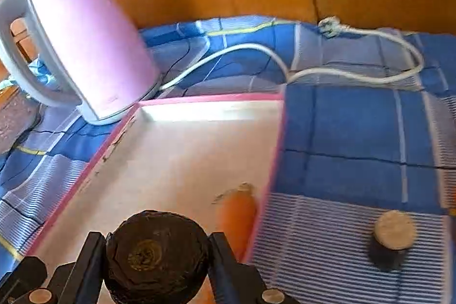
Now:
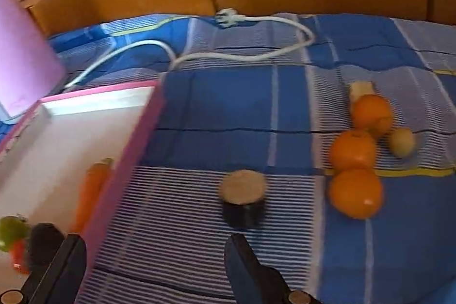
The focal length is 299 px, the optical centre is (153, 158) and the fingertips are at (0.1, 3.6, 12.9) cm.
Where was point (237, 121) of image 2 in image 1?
[366, 149]
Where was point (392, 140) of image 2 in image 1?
out of view
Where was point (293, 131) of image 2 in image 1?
[418, 164]
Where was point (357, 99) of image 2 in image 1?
out of view
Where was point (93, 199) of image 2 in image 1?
[245, 232]
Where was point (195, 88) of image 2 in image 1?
[319, 107]
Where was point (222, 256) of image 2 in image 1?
[373, 300]
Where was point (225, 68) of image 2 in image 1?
[347, 87]
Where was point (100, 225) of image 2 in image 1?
[247, 262]
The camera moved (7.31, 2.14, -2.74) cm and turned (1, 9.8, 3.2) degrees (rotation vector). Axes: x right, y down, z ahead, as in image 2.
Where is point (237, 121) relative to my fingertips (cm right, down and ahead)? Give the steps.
Same point in image 1: (366, 149)
Lens distortion: too large to triangulate
Depth ≈ 27.7 cm
Right of the camera ≈ 8.0 cm
Down from the camera ≈ -3.5 cm
Offset = (right, down, depth) - fingertips = (8.0, -3.5, 27.7) - (0.1, 3.6, 12.9) = (7.9, -7.1, 14.8) cm
Would closing now pinch that exact spot? no
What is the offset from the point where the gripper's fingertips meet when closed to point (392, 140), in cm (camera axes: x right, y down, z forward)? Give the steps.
Same point in image 1: out of view, so can't triangulate
Depth ≈ 18.4 cm
Right of the camera ≈ 19.3 cm
Down from the camera ≈ -1.4 cm
Offset = (right, down, depth) - fingertips = (19.3, -1.4, 18.4) - (0.1, 3.6, 12.9) = (19.2, -5.0, 5.5) cm
Would closing now pinch that exact spot? no
